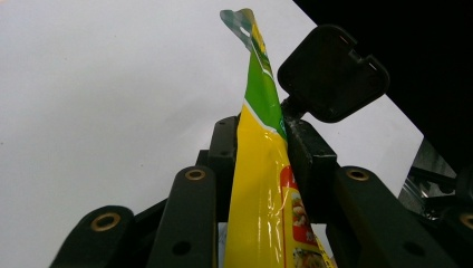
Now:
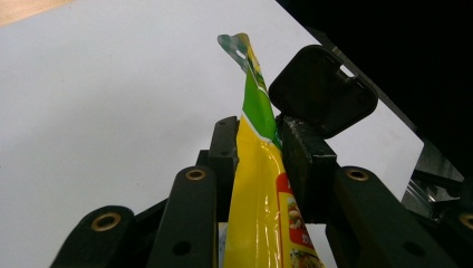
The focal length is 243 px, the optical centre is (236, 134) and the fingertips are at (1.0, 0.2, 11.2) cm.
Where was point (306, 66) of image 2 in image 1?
[318, 46]
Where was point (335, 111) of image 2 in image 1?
[345, 93]
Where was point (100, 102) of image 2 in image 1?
[102, 84]
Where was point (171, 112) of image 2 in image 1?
[174, 95]
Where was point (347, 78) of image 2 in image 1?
[359, 59]
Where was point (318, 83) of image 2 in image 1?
[329, 64]
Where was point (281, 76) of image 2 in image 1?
[292, 57]
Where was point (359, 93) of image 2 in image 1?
[371, 75]
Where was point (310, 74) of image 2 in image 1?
[322, 54]
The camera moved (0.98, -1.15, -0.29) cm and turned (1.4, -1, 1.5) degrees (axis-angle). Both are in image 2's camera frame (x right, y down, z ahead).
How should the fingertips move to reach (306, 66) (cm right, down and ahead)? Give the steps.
In image 1: (318, 46)
Lens distortion: small
Corrected for the turn = (318, 46) rotated by (-1.4, 1, -1.5) degrees = (320, 50)
Shift in y = 50 - 66 = -16 px
Pixels from centre = 50 - 134 = -84 px
Depth = (focal length × move down - pixels from centre × move ahead) / shift = (243 × (-1.15) - (-84) × (-0.29)) / (-16) = (-279.45 - 24.36) / (-16) = -303.81 / (-16) = 19.0 cm
Right of the camera = (x - centre x) × depth / focal length = (306 - 236) × 19.0 / 243 = 5.5 cm
Down from the camera = (y - centre y) × depth / focal length = (66 - 134) × 19.0 / 243 = -5.3 cm
Offset = (right, down, depth) - fingertips = (5.5, -5.3, 19.0) - (1.0, 0.2, 11.2) = (4.5, -5.5, 7.8) cm
Between the fingers? no
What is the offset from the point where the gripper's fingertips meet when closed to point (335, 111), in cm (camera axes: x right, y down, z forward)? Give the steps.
In image 1: (345, 93)
Lens distortion: small
Corrected for the turn = (345, 93) rotated by (-1.4, 1, -1.5) degrees = (349, 96)
Shift in y = 96 - 111 = -15 px
Pixels from centre = 96 - 134 = -38 px
Depth = (focal length × move down - pixels from centre × move ahead) / shift = (243 × (-1.15) - (-38) × (-0.29)) / (-15) = (-279.45 - 11.02) / (-15) = -290.47 / (-15) = 19.4 cm
Right of the camera = (x - centre x) × depth / focal length = (335 - 236) × 19.4 / 243 = 7.9 cm
Down from the camera = (y - centre y) × depth / focal length = (111 - 134) × 19.4 / 243 = -1.8 cm
Offset = (right, down, depth) - fingertips = (7.9, -1.8, 19.4) - (1.0, 0.2, 11.2) = (6.9, -2.0, 8.2) cm
Between the fingers? no
